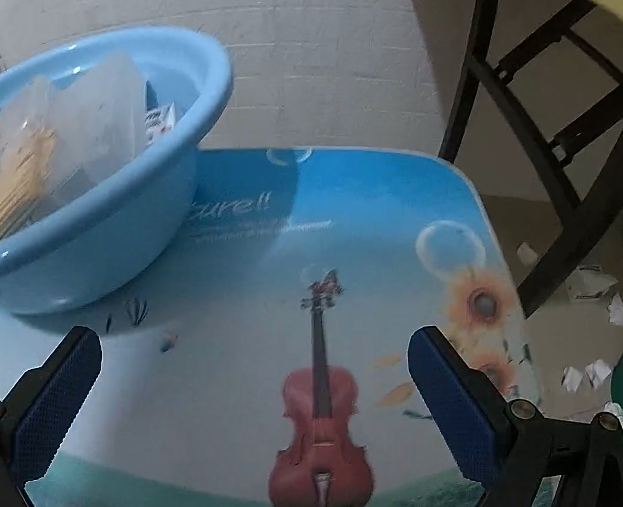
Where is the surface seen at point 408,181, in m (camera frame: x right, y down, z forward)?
(0.072, -0.051, 0.258)

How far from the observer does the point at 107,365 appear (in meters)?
0.16

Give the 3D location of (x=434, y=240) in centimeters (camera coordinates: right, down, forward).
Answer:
(7.9, -0.7, 22.6)

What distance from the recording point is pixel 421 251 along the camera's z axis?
0.722 feet

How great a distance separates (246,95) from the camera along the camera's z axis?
2.333 feet

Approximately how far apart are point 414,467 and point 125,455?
0.13 metres

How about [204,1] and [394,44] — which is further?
[394,44]

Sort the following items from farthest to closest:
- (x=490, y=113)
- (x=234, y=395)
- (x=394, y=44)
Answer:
(x=490, y=113)
(x=394, y=44)
(x=234, y=395)

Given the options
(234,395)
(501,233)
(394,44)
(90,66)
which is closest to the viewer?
(234,395)

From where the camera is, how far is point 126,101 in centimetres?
13.8

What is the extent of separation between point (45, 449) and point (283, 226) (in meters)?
0.18

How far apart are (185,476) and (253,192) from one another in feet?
0.59

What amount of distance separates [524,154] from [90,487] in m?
0.99

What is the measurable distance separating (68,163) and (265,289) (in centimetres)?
12.0

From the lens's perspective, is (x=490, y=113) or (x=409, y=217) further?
(x=490, y=113)

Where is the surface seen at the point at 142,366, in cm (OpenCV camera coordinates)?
(-8.4, 5.9, 16.5)

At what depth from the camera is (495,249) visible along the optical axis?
22.2 centimetres

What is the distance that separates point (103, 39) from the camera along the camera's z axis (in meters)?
0.23

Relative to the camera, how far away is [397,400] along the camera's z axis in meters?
0.16

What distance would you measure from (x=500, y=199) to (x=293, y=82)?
66.1cm

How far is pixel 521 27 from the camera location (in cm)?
52.3

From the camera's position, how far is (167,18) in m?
0.56

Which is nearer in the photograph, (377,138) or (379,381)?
(379,381)
